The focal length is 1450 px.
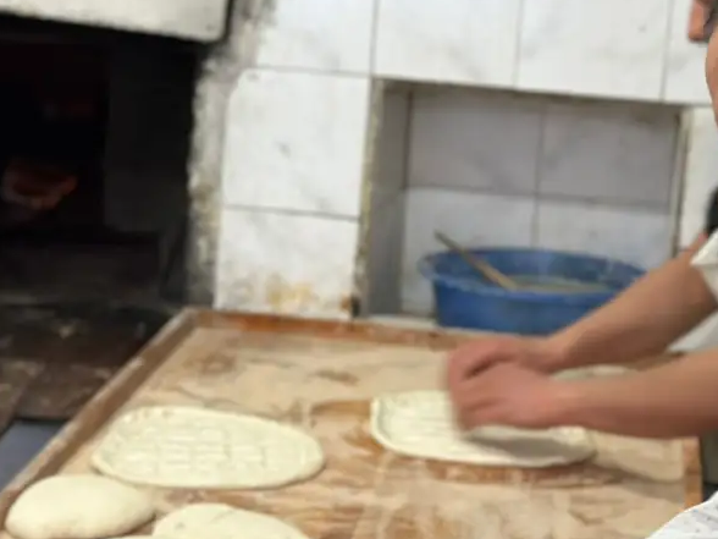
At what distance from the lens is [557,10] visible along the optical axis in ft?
8.83

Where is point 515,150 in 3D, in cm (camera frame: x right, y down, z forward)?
(33, -25, 304)

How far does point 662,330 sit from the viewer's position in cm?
241

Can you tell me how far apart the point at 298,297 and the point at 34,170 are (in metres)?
0.86

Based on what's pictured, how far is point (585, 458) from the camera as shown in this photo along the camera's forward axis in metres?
2.26

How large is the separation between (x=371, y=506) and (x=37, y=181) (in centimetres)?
161

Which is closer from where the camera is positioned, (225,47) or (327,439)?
(327,439)

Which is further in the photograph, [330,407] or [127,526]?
[330,407]

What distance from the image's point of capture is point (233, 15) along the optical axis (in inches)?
109

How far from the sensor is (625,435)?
2.09 m

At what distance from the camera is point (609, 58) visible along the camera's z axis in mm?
2699

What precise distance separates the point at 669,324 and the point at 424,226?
2.68 ft

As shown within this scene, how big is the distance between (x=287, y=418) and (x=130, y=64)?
110 centimetres

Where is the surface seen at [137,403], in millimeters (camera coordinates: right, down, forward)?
(-359, 218, 2346)

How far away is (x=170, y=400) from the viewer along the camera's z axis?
2384mm

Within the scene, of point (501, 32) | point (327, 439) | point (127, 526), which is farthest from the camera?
point (501, 32)

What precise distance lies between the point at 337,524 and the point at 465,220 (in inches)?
48.2

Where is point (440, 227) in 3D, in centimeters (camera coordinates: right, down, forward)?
(17, -9, 310)

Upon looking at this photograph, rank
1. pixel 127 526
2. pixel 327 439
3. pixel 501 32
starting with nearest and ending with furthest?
pixel 127 526, pixel 327 439, pixel 501 32

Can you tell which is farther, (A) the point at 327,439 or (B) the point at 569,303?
(B) the point at 569,303

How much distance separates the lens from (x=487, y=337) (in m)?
2.73

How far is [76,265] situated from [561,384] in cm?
150

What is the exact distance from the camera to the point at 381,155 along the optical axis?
2867 mm
